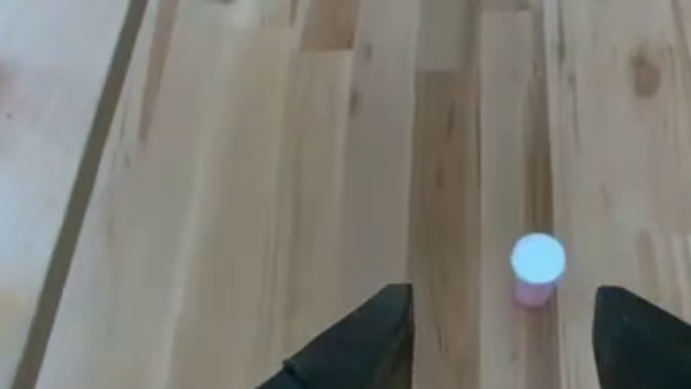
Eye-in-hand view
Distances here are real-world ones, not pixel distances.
- Could you work out the distance between point 677,63 and point 639,223?
- About 11.8 cm
- Could you work out the distance between point 317,300 and point 317,82?
- About 15.1 cm
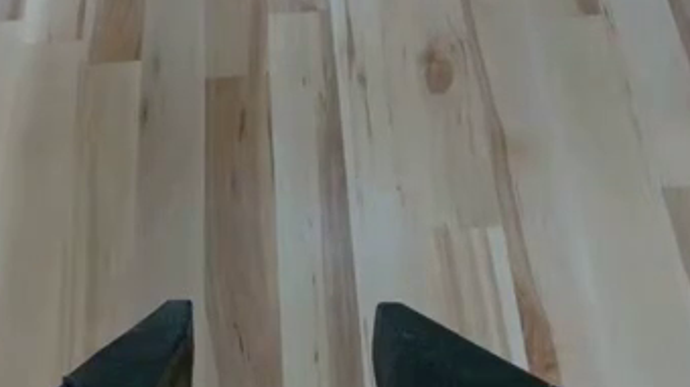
- Could you work out the distance between point 86,351 and point 652,329?
- About 31.3 cm
- Could you work out the distance between point 130,114 and point 467,260?
- About 23.0 cm
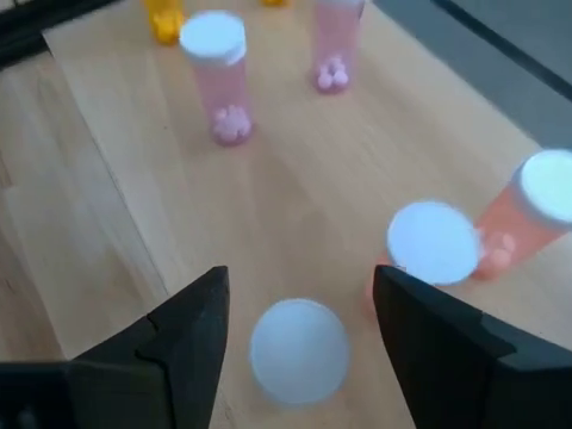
- Could you work out the distance between point 97,238 and point 19,300?
- About 8.0 cm
- Could you work out the distance between point 141,134 and point 44,89?
- About 30.5 cm
